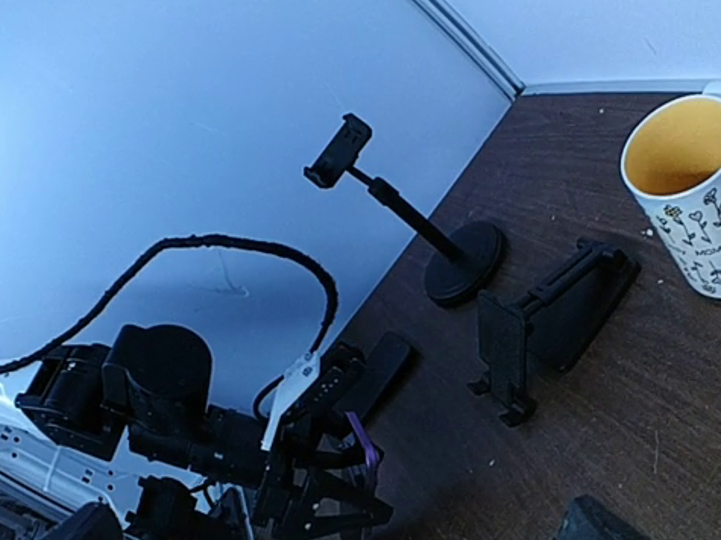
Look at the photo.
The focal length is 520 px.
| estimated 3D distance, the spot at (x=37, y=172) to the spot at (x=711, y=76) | 82.3cm. |
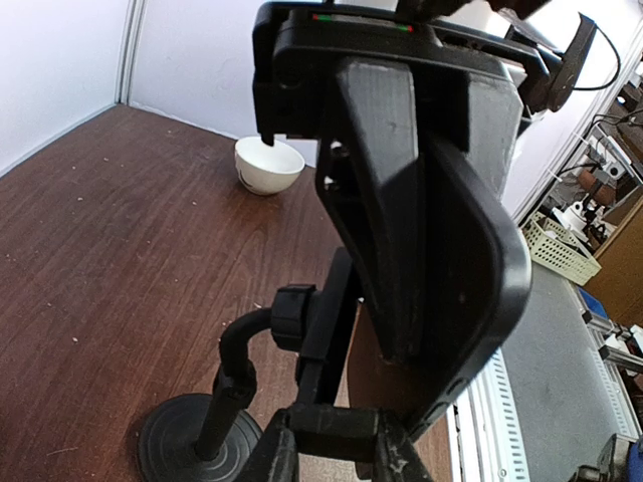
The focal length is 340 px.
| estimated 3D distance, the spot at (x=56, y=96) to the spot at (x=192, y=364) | 54.7cm. |
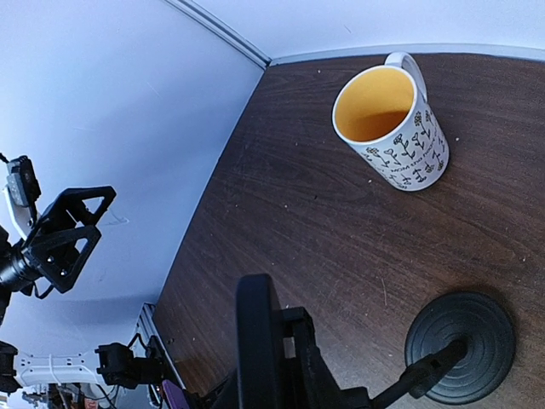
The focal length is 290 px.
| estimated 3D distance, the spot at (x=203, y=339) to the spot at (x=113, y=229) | 33.6cm. |
